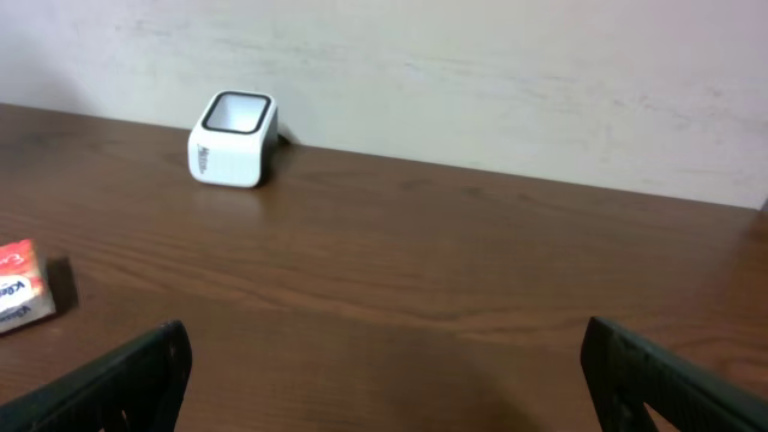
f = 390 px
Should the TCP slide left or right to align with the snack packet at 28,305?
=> Left
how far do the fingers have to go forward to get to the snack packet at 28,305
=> Approximately 0.144 metres
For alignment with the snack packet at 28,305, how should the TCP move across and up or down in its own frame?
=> Left: 0.246 metres, then down: 0.098 metres
